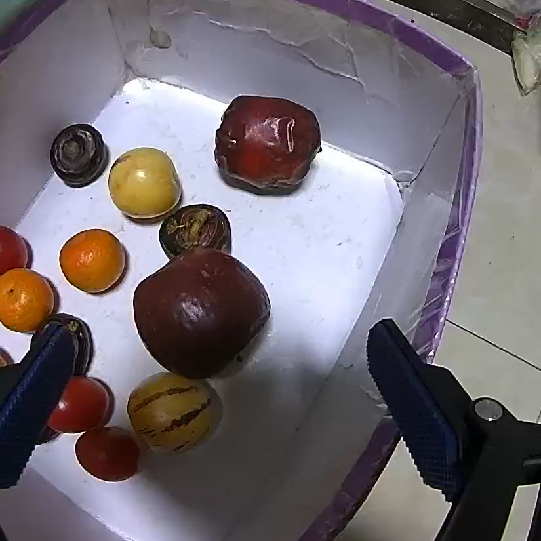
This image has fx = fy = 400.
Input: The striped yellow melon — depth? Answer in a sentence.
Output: The striped yellow melon sits about 17.7 centimeters away.
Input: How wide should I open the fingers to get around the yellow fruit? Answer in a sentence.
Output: My estimate is 4.3 centimeters.
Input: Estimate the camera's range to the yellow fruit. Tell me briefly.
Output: Roughly 23.4 centimeters from the viewpoint.
